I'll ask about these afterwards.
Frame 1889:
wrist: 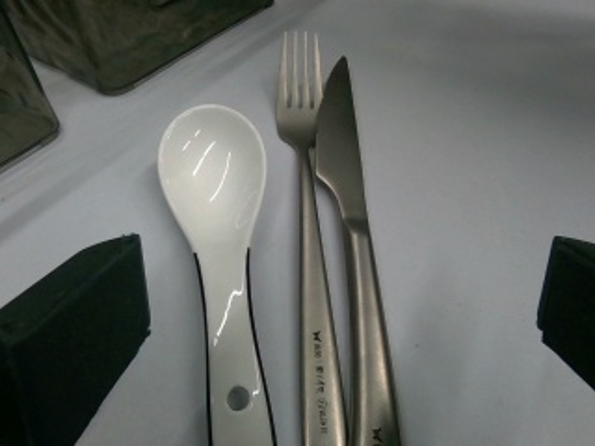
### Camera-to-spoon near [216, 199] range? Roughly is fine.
Approximately 15 cm

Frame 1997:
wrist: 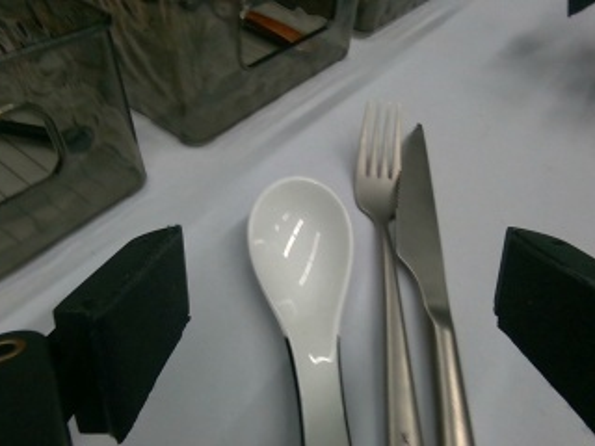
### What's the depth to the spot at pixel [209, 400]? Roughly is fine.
Approximately 13 cm

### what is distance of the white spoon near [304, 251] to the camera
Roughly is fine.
Approximately 16 cm

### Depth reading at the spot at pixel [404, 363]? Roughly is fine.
Approximately 14 cm

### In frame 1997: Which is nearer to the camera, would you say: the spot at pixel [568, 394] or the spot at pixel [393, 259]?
The spot at pixel [568, 394]

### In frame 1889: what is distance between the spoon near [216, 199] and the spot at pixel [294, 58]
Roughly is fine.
Approximately 13 cm

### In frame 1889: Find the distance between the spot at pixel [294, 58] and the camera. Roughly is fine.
Approximately 24 cm

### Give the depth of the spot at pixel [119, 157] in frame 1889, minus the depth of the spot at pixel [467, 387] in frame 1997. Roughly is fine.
4 cm

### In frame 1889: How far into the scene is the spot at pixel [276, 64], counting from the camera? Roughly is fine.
Approximately 24 cm

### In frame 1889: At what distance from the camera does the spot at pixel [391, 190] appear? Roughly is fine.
Approximately 18 cm

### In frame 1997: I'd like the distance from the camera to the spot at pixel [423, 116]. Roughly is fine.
Approximately 25 cm

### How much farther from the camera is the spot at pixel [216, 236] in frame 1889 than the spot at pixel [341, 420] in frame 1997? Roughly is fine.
2 cm

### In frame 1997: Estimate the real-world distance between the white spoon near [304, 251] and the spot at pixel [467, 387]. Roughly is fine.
Approximately 8 cm

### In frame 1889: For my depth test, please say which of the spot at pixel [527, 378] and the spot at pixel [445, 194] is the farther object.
The spot at pixel [445, 194]

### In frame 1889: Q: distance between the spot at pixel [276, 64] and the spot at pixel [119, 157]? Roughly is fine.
Approximately 11 cm

